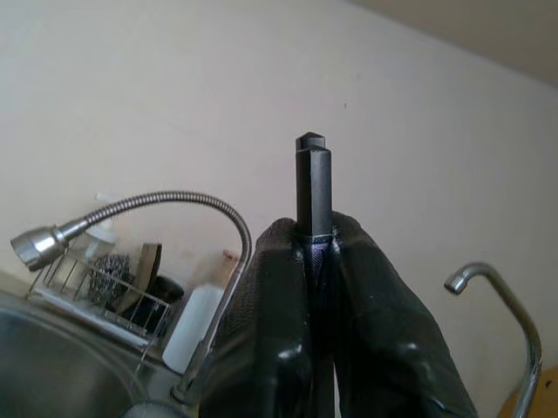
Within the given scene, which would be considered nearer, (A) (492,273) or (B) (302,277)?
(B) (302,277)

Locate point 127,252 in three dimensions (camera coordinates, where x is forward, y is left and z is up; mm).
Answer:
(568, 243, -81)

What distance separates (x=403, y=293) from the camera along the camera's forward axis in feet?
0.211

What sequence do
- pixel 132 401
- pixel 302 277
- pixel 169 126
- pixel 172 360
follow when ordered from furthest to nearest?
pixel 169 126, pixel 172 360, pixel 132 401, pixel 302 277

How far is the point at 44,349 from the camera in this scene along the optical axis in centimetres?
45.8

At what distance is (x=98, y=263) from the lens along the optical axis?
52.0 centimetres

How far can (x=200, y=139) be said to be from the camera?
618mm

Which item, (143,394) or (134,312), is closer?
(143,394)

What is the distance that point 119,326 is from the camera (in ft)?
1.638

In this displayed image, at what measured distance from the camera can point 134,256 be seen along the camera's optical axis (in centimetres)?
56.1

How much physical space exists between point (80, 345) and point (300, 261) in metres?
0.507

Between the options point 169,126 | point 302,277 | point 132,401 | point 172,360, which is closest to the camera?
point 302,277

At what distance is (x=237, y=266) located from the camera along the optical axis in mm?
475

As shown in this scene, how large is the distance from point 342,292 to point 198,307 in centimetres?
48.7

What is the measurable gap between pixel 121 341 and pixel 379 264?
52.8 cm

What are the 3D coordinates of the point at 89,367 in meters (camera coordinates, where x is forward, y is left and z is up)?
(0.449, 0.242, -0.214)

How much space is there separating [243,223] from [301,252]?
395mm

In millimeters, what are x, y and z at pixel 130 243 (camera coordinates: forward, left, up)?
(574, 241, -68)

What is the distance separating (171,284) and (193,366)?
0.146 m

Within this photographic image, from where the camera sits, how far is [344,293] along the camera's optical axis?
0.067 m

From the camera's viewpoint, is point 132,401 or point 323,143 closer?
point 323,143

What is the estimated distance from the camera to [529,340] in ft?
1.550
